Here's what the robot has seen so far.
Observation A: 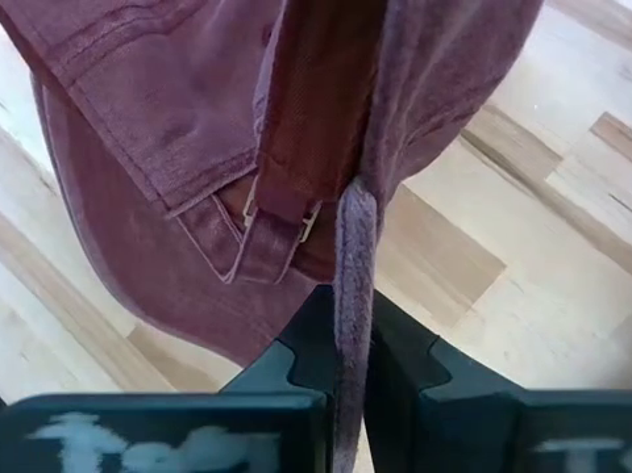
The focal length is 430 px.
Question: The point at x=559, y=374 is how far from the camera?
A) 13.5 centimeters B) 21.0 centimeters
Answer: B

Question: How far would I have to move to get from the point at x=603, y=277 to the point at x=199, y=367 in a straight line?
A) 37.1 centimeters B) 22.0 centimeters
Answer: B

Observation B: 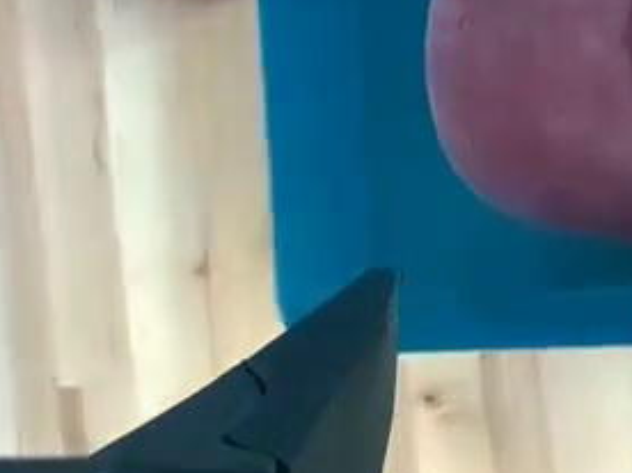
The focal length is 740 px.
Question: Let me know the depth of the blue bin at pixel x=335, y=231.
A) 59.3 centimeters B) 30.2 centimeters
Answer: B

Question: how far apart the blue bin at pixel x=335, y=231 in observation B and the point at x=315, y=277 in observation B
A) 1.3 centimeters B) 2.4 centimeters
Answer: B

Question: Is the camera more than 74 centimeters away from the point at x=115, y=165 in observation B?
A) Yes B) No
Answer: B

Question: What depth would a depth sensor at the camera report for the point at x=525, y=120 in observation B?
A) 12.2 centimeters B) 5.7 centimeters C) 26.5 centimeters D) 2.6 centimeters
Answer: C

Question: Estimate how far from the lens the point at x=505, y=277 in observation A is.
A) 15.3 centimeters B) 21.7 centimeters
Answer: B

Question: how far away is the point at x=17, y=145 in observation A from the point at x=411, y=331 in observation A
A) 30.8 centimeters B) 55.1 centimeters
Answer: A

